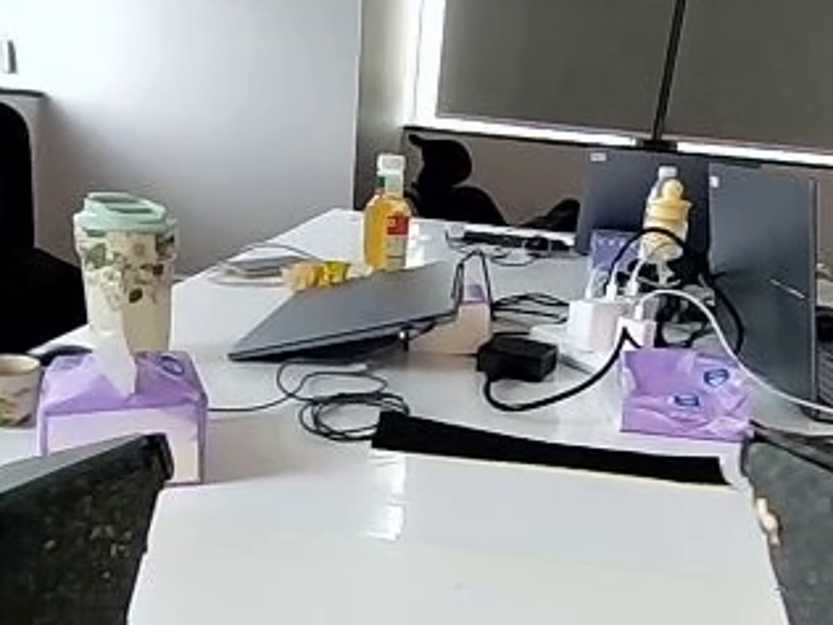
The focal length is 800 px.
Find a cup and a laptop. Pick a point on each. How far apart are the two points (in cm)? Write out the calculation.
Cup: at (125, 233), depth ≈ 70.4 cm
Laptop: at (763, 212), depth ≈ 86.2 cm
Offset across the image ≈ 62.8 cm
Depth offset = 86.2 - 70.4 = 15.8 cm
Straight-line distance = √(offset across the image² + depth offset²) = √(62.8² + 15.8²) = 64.8 cm
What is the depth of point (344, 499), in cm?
54.5
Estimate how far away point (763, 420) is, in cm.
77.3
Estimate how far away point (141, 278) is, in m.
0.723
